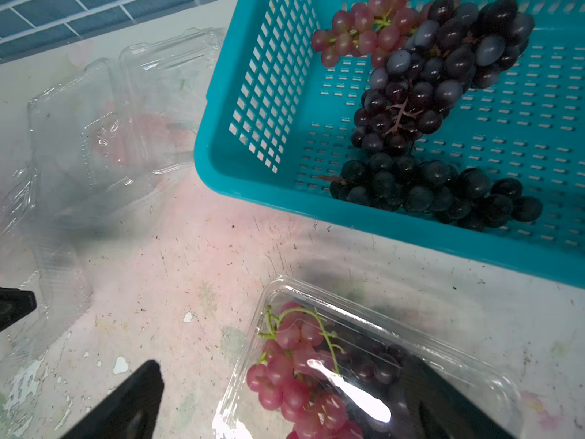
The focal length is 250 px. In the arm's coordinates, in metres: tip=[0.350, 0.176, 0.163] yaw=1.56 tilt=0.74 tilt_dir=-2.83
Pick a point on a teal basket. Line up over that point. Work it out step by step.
Teal basket: at (536, 128)
Going straight down, the gripper lands at: (310, 329)
Offset right in the image ≈ 0.190 m
Offset up in the image ≈ 0.154 m
Image right, in the arm's axes = (cos(yaw), sin(yaw)) = (cos(1.56), sin(1.56)) = (0.011, 1.000)
Image up, in the arm's axes = (-sin(yaw), cos(yaw)) = (-1.000, 0.011)
Move = offset right × image right + offset up × image up = 0.190 × (0.011, 1.000) + 0.154 × (-1.000, 0.011) = (-0.152, 0.192) m
Target = tip + move = (0.350, 0.176) + (-0.152, 0.192) = (0.198, 0.368) m
Length of the move = √((-0.152)² + 0.192²) = 0.245 m
Lined up before the move (within 0.02 m)? 0.245 ≥ 0.02, so no
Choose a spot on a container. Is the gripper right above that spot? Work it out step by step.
Container: at (241, 419)
Going straight down, the gripper lands at: (310, 329)
Offset right in the image ≈ -0.079 m
Offset up in the image ≈ -0.089 m
Image right, in the arm's axes = (cos(yaw), sin(yaw)) = (cos(1.56), sin(1.56)) = (0.011, 1.000)
Image up, in the arm's axes = (-sin(yaw), cos(yaw)) = (-1.000, 0.011)
Move = offset right × image right + offset up × image up = -0.079 × (0.011, 1.000) + (-0.089) × (-1.000, 0.011) = (0.088, -0.080) m
Target = tip + move = (0.350, 0.176) + (0.088, -0.080) = (0.438, 0.096) m
Length of the move = √(0.088² + (-0.080)²) = 0.119 m
Lined up (within 0.02 m)? 0.119 ≥ 0.02, so no
